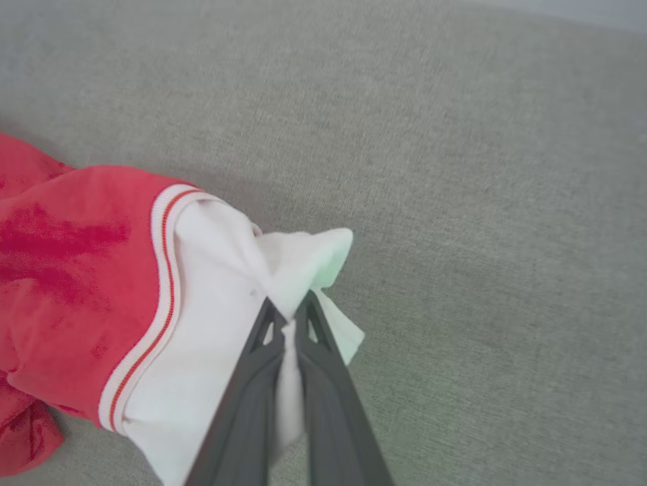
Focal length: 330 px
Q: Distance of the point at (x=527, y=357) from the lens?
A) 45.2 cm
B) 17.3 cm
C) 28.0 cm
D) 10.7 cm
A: B
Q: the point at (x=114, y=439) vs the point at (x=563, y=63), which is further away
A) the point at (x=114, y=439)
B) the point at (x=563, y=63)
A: B
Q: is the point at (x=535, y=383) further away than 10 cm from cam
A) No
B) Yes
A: B
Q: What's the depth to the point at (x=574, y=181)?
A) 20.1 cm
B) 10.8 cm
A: A
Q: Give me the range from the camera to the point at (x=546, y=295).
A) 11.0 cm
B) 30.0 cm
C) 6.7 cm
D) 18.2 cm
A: D
